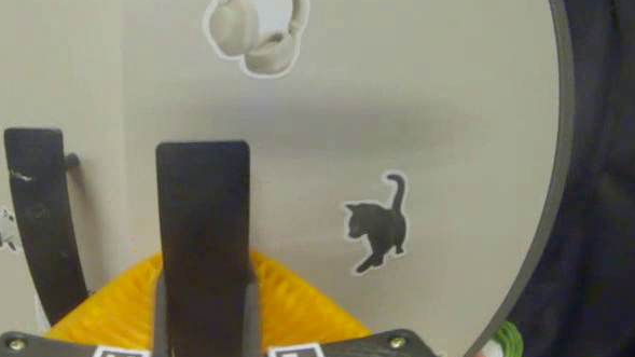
<question>Point [254, 355] from point [134, 136], distance?
Options: 220 mm | 118 mm | 410 mm</question>
<answer>118 mm</answer>
<question>is point [276, 280] closer than 80 mm to the camera
Options: Yes | No</question>
<answer>No</answer>
<question>If I'm looking through this camera, how far away is point [162, 2]?
Options: 293 mm | 79 mm | 190 mm | 123 mm</question>
<answer>123 mm</answer>
<question>Estimate the real-world distance between point [233, 76] and point [243, 280].
Options: 96 mm | 32 mm | 55 mm | 165 mm</question>
<answer>96 mm</answer>
<question>Estimate depth: point [134, 136].
Options: 139 mm | 288 mm | 414 mm | 200 mm</question>
<answer>139 mm</answer>
<question>distance from camera to point [243, 280]?
Options: 123 mm | 201 mm</question>
<answer>123 mm</answer>
